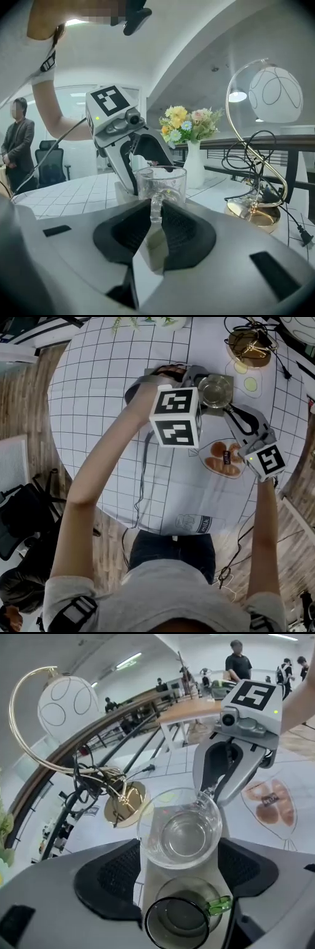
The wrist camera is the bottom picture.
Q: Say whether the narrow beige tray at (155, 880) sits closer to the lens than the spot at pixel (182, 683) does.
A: Yes
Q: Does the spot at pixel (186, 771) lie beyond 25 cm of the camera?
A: Yes
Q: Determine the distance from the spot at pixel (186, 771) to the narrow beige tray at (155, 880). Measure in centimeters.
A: Approximately 29 cm
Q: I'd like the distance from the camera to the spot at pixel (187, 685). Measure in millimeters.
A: Approximately 1833 mm
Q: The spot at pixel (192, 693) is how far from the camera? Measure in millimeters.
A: Approximately 1972 mm
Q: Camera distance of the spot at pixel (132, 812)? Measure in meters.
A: Approximately 0.29 m
